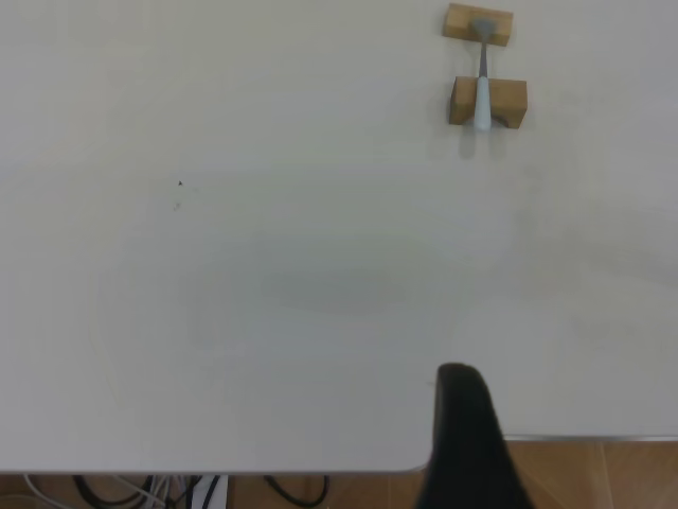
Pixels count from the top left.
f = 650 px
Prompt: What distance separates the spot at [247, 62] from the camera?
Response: Looking through the camera, the spot at [247, 62] is about 603mm away.

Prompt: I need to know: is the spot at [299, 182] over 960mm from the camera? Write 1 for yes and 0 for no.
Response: 0

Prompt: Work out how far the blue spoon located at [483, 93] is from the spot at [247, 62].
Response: The direct distance between the blue spoon located at [483, 93] and the spot at [247, 62] works out to 219mm.

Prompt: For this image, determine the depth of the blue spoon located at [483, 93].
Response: From the lens, the blue spoon located at [483, 93] is about 546mm away.

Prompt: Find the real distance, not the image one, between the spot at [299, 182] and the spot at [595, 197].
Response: Straight-line distance, the spot at [299, 182] to the spot at [595, 197]: 248mm.

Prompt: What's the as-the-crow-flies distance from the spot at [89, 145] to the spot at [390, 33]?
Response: The real-world distance between the spot at [89, 145] and the spot at [390, 33] is approximately 293mm.

